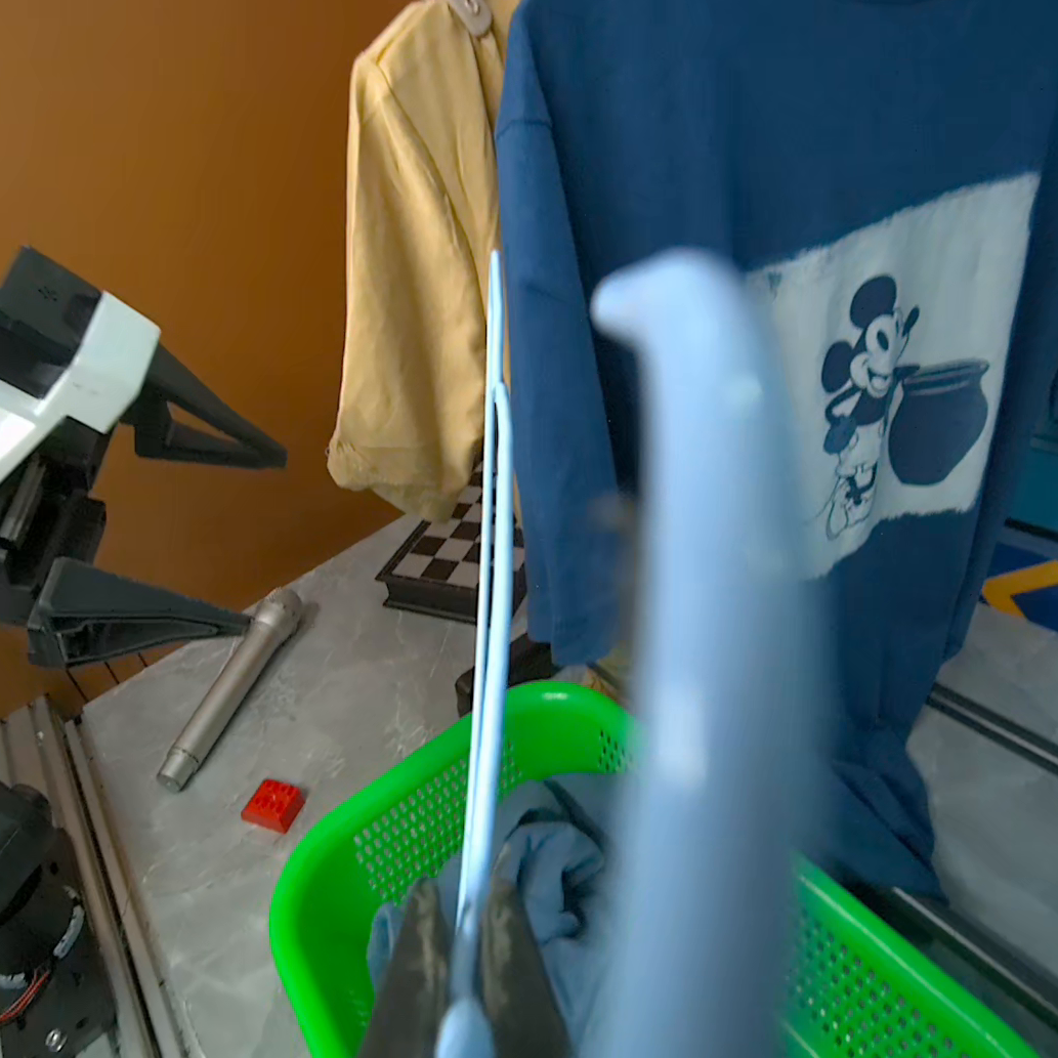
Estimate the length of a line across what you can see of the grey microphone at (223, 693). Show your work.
Physical size ≈ 22.8 cm
Opposite edges: (161, 783), (294, 592)
Size in pixels = √((294 - 161)² + (783 - 592)²) = 233 px
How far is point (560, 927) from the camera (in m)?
0.394
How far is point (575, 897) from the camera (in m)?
0.417
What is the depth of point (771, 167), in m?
0.306
